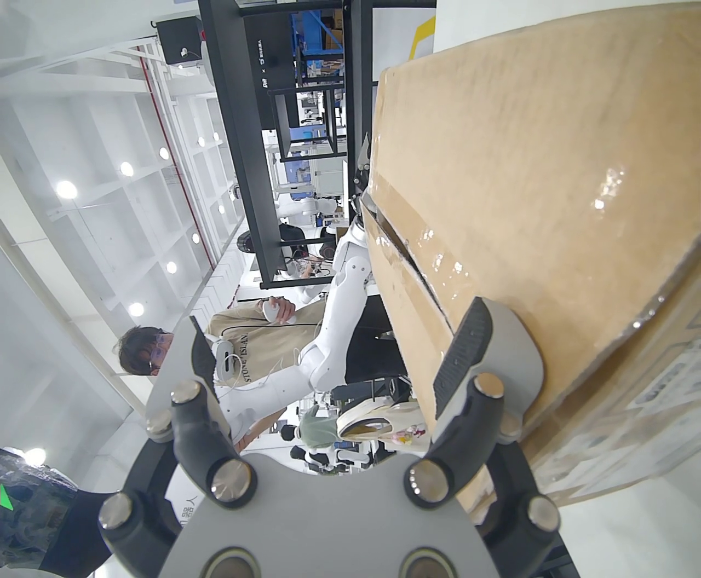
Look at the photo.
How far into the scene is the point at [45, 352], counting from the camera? 9.4 ft
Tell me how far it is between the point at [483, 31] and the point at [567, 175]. 1.4 ft
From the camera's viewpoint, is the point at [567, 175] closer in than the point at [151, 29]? Yes
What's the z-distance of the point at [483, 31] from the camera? 1.0 ft
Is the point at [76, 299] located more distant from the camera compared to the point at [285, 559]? Yes
